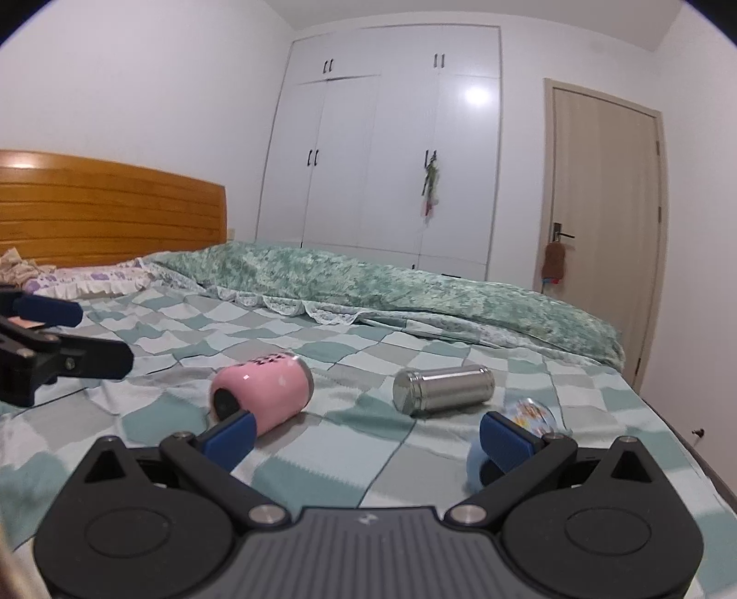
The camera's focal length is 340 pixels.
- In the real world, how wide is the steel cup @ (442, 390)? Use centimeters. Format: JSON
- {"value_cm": 6.1}
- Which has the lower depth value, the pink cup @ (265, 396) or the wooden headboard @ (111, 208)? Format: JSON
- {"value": "pink cup"}
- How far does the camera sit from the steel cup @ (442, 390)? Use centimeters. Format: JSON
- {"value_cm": 46.3}
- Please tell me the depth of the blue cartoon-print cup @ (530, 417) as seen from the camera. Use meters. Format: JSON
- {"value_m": 0.296}
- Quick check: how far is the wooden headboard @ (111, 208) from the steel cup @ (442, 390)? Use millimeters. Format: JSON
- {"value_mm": 1673}
